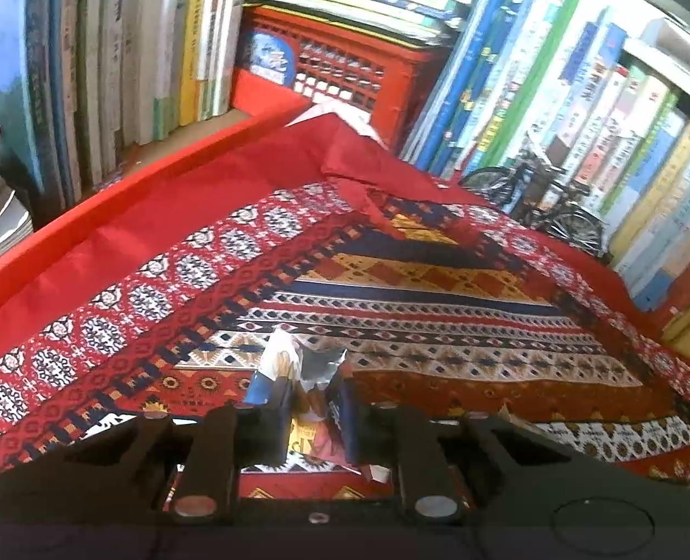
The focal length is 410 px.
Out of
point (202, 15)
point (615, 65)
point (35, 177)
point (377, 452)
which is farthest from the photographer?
point (202, 15)

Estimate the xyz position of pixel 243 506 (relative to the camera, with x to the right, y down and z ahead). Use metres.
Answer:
(-0.017, 0.038, 0.060)

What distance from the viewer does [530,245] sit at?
0.380 metres

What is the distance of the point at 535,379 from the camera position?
0.288 metres

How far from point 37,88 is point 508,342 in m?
0.405

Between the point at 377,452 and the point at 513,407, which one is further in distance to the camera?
the point at 513,407

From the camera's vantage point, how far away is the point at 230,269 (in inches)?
11.05

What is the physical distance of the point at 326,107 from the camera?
0.397m

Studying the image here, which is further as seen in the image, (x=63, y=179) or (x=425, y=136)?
(x=425, y=136)

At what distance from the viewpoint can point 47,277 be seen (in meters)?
0.223

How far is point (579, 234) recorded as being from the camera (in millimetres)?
379

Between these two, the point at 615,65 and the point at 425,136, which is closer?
the point at 615,65

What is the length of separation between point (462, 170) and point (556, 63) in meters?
0.150

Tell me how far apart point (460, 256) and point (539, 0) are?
0.816 ft

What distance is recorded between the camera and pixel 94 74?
0.259 m

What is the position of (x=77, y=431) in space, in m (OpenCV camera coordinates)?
(-0.153, 0.088, 0.188)

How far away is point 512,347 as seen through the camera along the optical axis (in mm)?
305

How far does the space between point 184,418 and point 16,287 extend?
0.147m

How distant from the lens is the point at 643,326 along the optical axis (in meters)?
0.361

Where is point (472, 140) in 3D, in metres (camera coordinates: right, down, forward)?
(0.129, -0.140, 0.382)

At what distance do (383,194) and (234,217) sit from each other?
0.477ft

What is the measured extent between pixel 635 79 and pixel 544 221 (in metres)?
0.180

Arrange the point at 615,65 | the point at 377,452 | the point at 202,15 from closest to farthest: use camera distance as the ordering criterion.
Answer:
the point at 377,452 < the point at 615,65 < the point at 202,15
